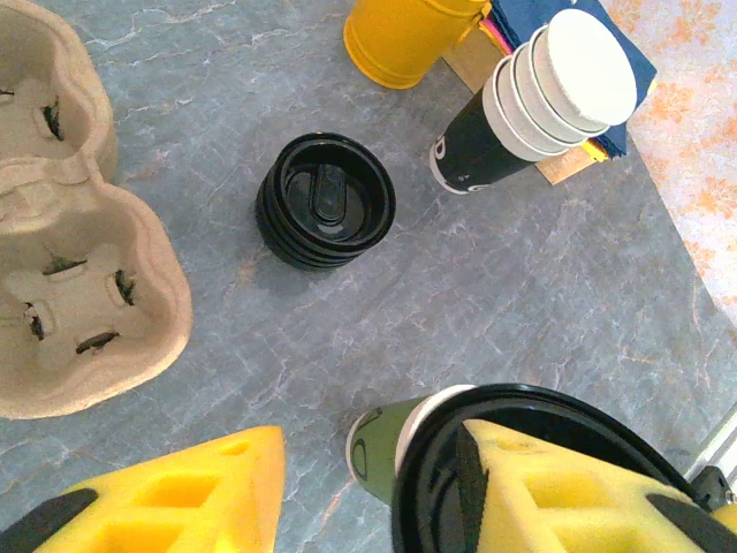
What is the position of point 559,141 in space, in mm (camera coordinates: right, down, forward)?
(143, -99, 328)

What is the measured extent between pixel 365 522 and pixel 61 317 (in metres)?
0.243

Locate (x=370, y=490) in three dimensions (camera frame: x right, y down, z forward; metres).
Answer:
(0.005, 0.139, 0.295)

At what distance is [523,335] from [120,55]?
0.416 meters

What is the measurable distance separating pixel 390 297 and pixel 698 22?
54.4cm

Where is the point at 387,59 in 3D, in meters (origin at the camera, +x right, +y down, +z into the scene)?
(0.022, -0.199, 0.412)

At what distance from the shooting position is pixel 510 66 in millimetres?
326

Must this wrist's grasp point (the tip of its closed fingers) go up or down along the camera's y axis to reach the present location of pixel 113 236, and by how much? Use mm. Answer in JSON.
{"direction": "up", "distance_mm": 58}

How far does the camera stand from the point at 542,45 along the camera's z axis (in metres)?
0.302

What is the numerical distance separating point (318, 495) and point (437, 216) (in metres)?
0.259

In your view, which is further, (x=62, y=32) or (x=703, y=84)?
(x=703, y=84)

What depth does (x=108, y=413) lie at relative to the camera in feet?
0.908

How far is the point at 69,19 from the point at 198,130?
0.117 m

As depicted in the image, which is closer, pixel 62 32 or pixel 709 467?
pixel 62 32

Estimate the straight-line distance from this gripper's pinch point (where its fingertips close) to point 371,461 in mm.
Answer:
203

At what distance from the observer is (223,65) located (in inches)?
14.62

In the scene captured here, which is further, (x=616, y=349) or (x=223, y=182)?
(x=616, y=349)

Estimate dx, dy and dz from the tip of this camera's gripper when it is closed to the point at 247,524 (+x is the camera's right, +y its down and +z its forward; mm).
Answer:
(-20, 4, -22)

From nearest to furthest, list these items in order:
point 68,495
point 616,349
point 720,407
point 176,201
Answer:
point 68,495
point 176,201
point 616,349
point 720,407

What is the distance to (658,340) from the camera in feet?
1.724

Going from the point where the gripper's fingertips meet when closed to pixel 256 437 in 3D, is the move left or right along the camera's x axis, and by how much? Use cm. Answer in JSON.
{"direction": "left", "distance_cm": 2.1}

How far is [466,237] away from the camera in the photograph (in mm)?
437

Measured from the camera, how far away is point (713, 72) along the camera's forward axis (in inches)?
22.11

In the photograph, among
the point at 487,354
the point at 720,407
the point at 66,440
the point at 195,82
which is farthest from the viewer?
the point at 720,407

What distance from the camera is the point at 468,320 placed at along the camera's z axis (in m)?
0.412

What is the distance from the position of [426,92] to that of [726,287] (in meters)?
0.513

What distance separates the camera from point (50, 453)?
260 mm
